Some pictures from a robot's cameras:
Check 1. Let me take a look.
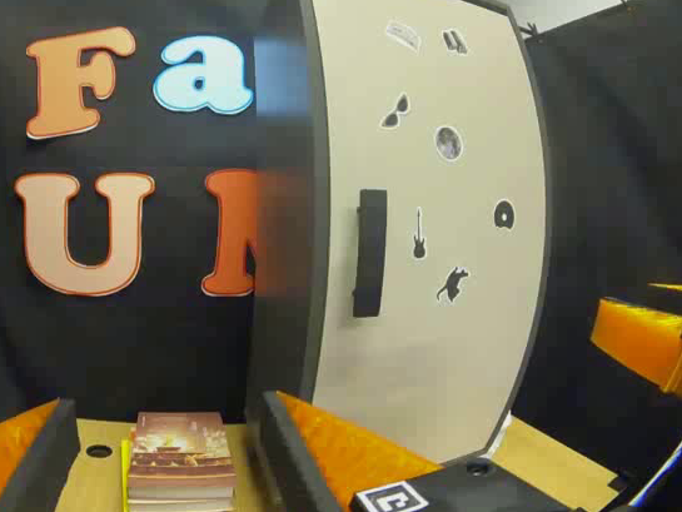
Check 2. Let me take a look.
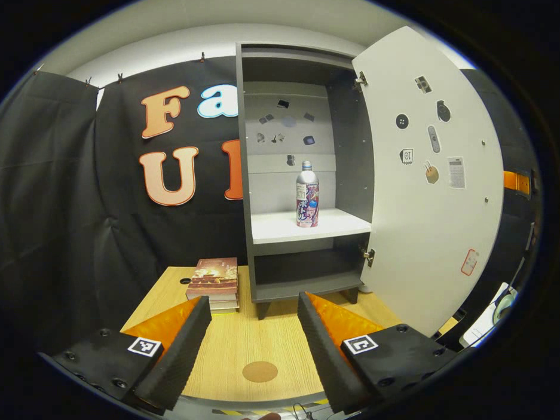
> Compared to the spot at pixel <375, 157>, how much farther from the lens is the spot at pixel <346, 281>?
8.1 centimeters
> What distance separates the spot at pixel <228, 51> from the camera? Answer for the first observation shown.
84.6 centimeters
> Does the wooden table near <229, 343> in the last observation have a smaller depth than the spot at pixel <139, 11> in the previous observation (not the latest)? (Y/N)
Y
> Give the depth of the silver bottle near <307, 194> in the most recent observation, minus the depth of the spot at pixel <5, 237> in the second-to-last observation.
-14.7 centimeters
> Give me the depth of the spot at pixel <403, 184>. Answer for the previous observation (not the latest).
46.0 centimeters
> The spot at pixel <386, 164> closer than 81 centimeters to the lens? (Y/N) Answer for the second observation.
Y
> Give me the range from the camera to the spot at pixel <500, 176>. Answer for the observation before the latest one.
52.7 centimeters
